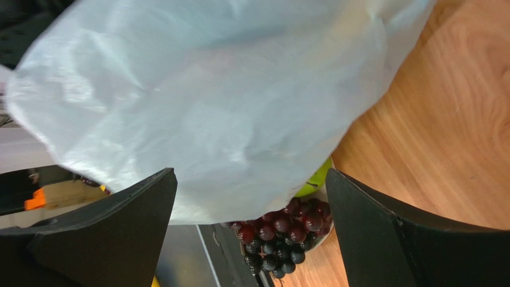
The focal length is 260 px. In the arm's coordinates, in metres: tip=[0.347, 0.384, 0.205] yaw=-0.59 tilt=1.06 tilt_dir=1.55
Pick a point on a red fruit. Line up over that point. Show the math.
Red fruit: at (312, 220)
Spot straight below the gripper: (371, 150)
Gap right in the picture ≈ -0.045 m
Gap up in the picture ≈ -0.077 m
Picture right, in the arm's axes = (cos(yaw), sin(yaw)) = (cos(-0.59), sin(-0.59)) = (0.831, -0.556)
Picture up, in the arm's axes = (-sin(yaw), cos(yaw)) = (0.556, 0.831)
Move = gap right × picture right + gap up × picture up = -0.045 × (0.831, -0.556) + (-0.077) × (0.556, 0.831) = (-0.080, -0.039) m
Target = tip + move = (0.347, 0.384) + (-0.080, -0.039) = (0.267, 0.345) m
Distance to move = √((-0.080)² + (-0.039)²) = 0.089 m
Lined up already (within 0.02 m)? 0.089 ≥ 0.02, so no
